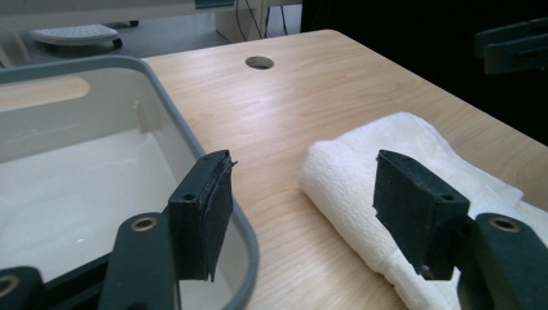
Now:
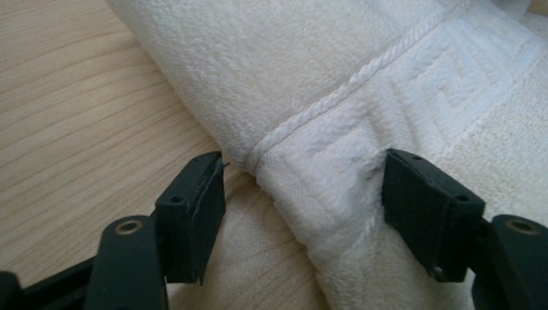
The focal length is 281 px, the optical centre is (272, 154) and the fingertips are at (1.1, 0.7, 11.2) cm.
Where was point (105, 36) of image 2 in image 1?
[286, 192]
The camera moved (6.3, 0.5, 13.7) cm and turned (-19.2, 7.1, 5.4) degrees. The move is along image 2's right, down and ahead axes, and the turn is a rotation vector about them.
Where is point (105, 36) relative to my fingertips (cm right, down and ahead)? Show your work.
Same point in image 1: (286, 192)
Lens distortion: small
With the camera's turn undone = (286, 192) rotated by (19.2, -7.1, -5.4) degrees = (250, 97)
Parallax in x = 250 - 105 = 145 px
Pixels from centre = 250 - 272 = -22 px
Depth = (focal length * move right - pixels from centre * move ahead) / parallax = (281 * 6.3 - (-22) * 13.7) / 145 = (1770.3 - (-301.4)) / 145 = 2071.7 / 145 = 14.3 cm
Right of the camera = (x - centre x) * depth / focal length = (105 - 272) * 14.3 / 281 = -8.5 cm
Down from the camera = (y - centre y) * depth / focal length = (36 - 154) * 14.3 / 281 = -6.0 cm
Offset = (right, down, depth) - fingertips = (-8.5, -6.0, 14.3) - (1.1, 0.7, 11.2) = (-9.6, -6.7, 3.1) cm
Between the fingers? no
